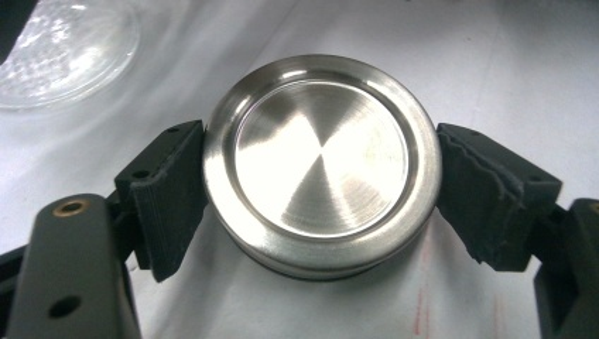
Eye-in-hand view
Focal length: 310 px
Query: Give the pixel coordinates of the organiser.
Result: I'd need a view that shows the organiser, and this one doesn't.
Query: Locate the round brushed-steel lid and estimate the distance from the camera (meters).
Result: 321,163, 0.08 meters
